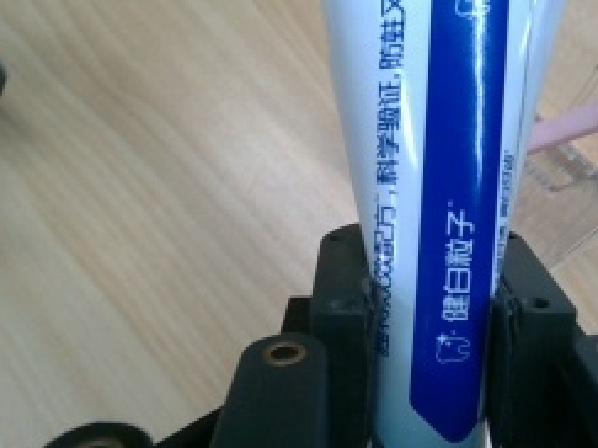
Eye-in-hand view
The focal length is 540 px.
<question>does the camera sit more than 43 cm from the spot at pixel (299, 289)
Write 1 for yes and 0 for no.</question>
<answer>0</answer>
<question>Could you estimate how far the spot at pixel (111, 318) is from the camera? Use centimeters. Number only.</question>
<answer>25.0</answer>
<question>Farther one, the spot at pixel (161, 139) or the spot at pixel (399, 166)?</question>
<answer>spot at pixel (161, 139)</answer>
